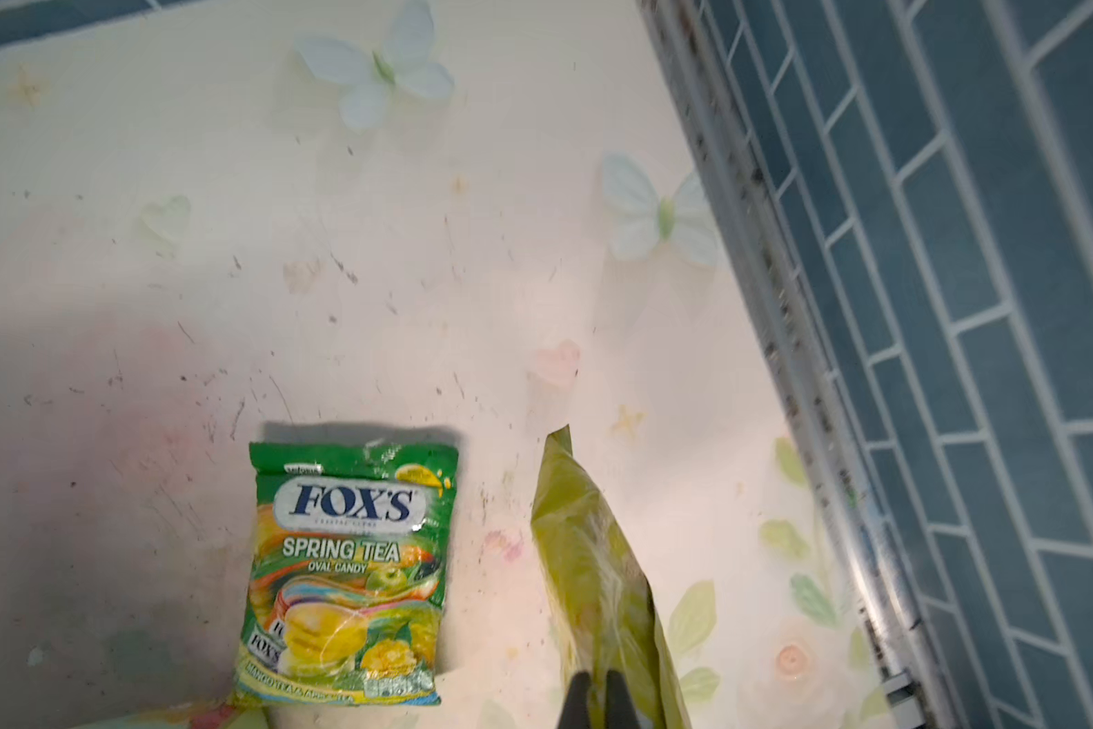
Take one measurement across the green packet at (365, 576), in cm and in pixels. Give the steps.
True span ~ 12.0 cm
Edge pixels: (251, 569), (445, 582)
Apparent span = sqrt((445 - 251)**2 + (582 - 569)**2) = 194 px
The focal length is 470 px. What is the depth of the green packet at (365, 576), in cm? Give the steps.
Depth = focal length * true span / apparent span = 470 * 12.0 / 194 = 29.1 cm
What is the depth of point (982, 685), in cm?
34.0
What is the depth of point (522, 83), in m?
0.375
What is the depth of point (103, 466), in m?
0.319
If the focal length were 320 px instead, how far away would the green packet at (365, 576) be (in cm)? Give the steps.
Depth = focal length * true span / apparent span = 320 * 12.0 / 194 = 19.8 cm
